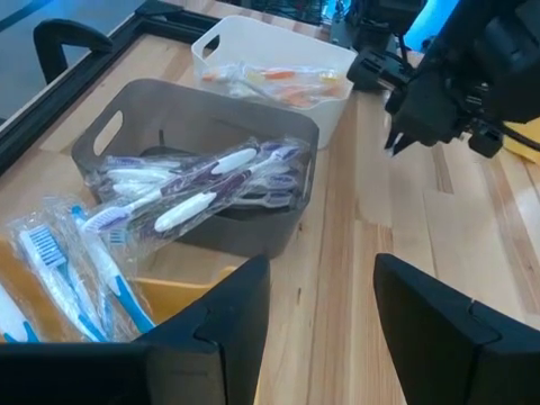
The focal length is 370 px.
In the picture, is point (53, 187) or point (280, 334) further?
point (53, 187)

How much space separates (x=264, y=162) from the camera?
362mm

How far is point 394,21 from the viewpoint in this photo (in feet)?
1.699

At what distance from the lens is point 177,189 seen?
0.298 m

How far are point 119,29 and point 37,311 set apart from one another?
0.475 m

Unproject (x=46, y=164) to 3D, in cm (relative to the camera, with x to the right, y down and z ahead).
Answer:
(-23.1, -3.9, 39.2)

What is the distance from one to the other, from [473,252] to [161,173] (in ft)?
1.112

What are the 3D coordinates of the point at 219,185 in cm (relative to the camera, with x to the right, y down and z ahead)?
(-4.3, -1.5, 32.0)

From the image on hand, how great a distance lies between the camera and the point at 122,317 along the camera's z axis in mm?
242

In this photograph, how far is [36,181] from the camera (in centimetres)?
37.5

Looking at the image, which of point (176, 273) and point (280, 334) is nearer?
point (280, 334)

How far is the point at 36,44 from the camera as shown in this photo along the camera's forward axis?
513mm

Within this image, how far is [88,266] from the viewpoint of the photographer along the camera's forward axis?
24.7 centimetres

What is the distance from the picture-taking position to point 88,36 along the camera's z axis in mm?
504

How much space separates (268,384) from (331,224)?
0.177m

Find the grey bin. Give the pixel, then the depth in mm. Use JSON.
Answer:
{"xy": [214, 124], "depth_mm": 397}

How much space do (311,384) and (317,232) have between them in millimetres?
152

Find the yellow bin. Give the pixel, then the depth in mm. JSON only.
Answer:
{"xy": [27, 288], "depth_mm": 235}

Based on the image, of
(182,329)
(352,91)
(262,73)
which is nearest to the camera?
(182,329)
